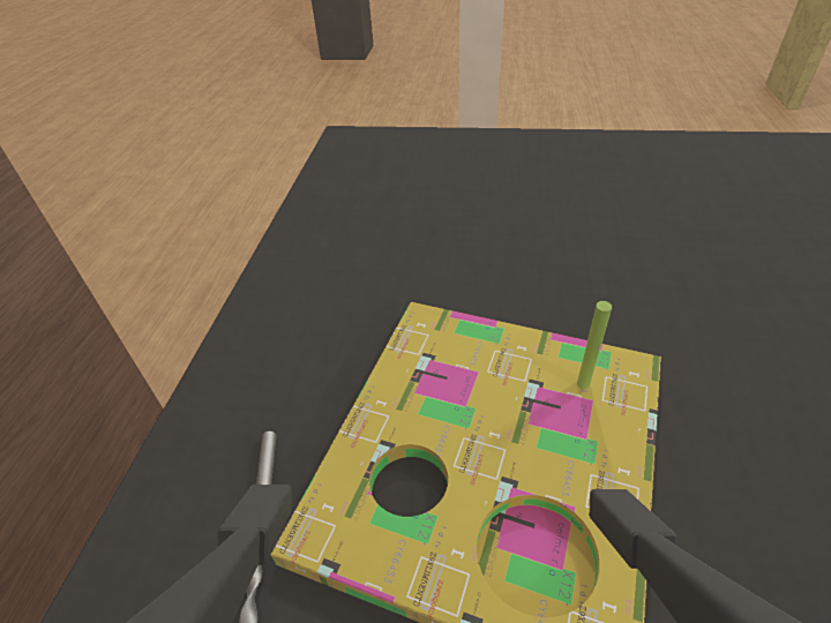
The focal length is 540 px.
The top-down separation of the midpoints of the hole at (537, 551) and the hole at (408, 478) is 5.4 centimeters.
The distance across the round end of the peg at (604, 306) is 0.6 centimeters.
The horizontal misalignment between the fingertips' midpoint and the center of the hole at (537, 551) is 3.9 centimeters.
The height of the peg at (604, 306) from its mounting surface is 4.8 centimeters.
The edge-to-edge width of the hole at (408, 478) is 3.1 centimeters.
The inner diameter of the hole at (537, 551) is 4.3 centimeters.
